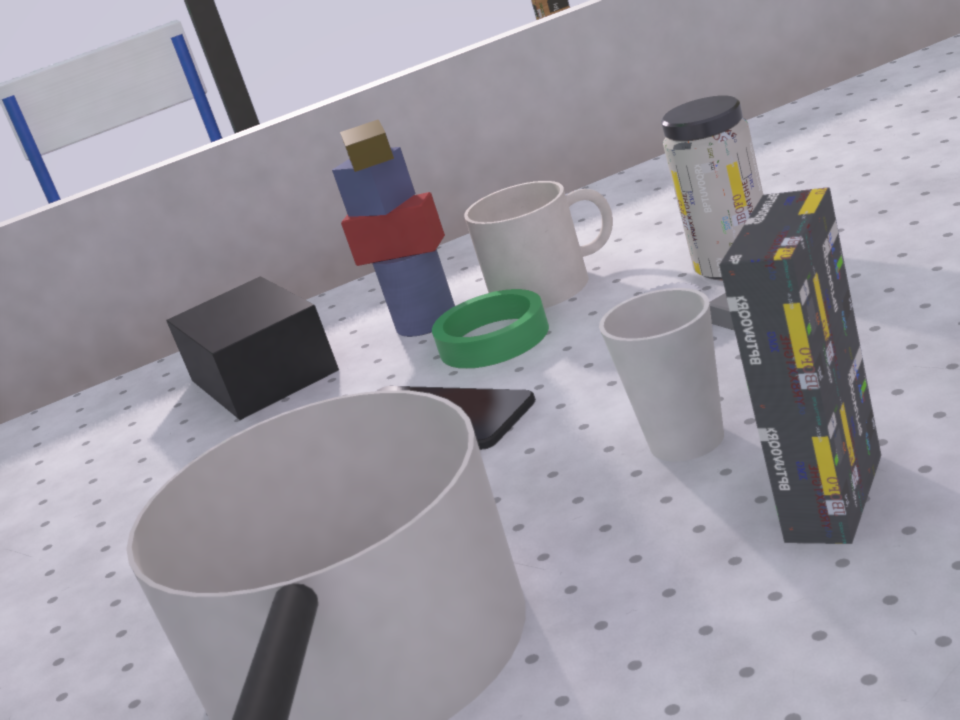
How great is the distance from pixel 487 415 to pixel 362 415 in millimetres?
178

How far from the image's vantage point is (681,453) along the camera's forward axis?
0.86m

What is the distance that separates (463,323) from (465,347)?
7.3 cm

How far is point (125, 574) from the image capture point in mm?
948

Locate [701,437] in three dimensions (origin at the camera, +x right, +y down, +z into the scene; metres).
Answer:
(0.142, 0.050, 0.859)

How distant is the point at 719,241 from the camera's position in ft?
3.53

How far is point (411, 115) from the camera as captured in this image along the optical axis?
1414 mm

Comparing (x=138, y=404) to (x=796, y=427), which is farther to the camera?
(x=138, y=404)

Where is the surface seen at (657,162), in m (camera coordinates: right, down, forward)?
(0.187, -0.208, 1.413)

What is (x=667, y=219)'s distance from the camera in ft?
4.13

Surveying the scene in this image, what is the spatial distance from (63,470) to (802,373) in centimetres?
69.4

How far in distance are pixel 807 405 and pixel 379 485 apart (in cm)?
28.1

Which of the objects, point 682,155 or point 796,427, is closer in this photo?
point 796,427

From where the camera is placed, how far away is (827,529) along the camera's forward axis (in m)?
0.74

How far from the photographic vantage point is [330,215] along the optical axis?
1418 millimetres

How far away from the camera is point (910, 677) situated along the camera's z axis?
0.64 m

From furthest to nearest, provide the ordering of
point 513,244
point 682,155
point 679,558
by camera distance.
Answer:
point 513,244 → point 682,155 → point 679,558
